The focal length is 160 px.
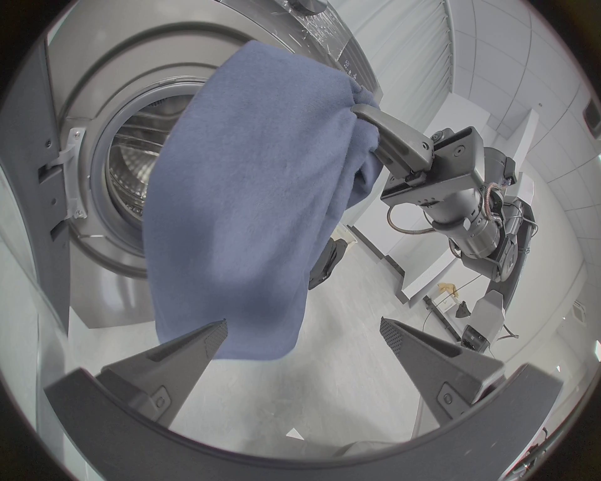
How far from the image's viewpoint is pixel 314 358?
597 mm

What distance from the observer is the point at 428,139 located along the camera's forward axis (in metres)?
0.10

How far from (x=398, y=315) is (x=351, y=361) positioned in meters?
0.91

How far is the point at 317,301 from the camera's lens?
0.89 meters

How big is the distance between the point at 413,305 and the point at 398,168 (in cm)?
198.2

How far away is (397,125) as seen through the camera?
3.87 inches

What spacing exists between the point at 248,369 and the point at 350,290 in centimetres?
93.1

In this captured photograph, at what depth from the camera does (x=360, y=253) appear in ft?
6.51

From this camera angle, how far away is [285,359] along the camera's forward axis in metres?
0.53

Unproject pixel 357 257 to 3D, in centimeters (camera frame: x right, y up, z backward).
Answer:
(66.4, -20.7, -181.9)

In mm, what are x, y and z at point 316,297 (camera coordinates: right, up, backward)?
(97, -338, -912)

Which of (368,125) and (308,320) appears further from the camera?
(308,320)

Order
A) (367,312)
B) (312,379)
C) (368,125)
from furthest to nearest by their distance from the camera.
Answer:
(367,312), (312,379), (368,125)

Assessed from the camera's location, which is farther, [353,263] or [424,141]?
[353,263]

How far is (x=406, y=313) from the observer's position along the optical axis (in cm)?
139.7

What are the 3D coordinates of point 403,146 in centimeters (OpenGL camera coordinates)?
(8.0, 7.2, -10.2)

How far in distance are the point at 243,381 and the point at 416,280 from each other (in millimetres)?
1683

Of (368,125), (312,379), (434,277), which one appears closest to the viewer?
(368,125)

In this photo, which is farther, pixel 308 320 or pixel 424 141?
pixel 308 320

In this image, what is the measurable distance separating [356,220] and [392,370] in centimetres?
215.1

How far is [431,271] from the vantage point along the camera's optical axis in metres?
1.30

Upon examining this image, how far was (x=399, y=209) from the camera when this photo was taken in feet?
7.02

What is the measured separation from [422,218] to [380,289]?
1332mm
